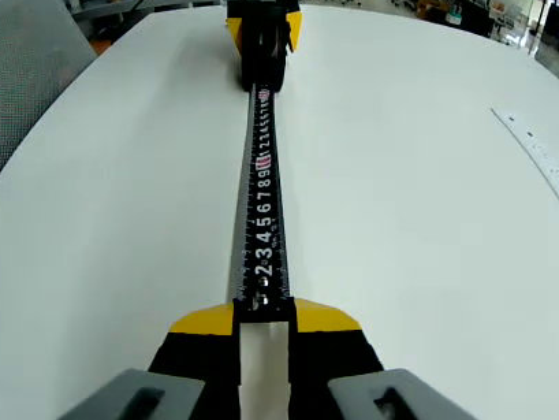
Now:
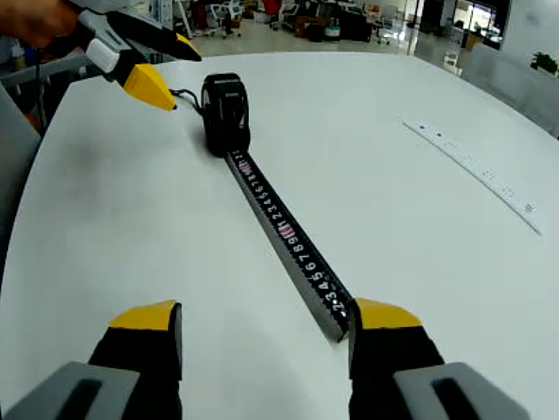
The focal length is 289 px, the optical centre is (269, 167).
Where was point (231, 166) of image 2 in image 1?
[252, 100]
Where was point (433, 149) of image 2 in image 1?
[518, 149]
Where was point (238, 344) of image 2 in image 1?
[142, 292]
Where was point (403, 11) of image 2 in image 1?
[527, 16]
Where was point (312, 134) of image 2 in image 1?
[371, 91]
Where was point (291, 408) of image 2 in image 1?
hidden
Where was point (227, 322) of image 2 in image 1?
[146, 264]
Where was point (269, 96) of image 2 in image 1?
[343, 47]
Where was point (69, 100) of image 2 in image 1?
[141, 27]
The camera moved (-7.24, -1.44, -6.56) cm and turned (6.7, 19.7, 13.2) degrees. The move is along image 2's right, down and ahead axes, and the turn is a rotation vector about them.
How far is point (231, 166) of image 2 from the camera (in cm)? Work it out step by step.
Same point in image 1: (252, 100)
Lens distortion: small
With the camera's turn undone = (252, 100) rotated by (-6.7, -19.7, -13.2) degrees = (136, 148)
Disparity in x = 136 - 231 = -95 px
Pixels from centre = 136 - 269 = -133 px
Depth = (focal length * move right - pixels from centre * move ahead) / disparity = (289 * (-7.24) - (-133) * (-6.56)) / (-95) = (-2092.36 - 872.48) / (-95) = -2964.84 / (-95) = 31.2 cm
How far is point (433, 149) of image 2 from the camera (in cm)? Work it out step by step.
Same point in image 1: (518, 149)
Lens distortion: too large to triangulate
Estimated depth: about 39.8 cm
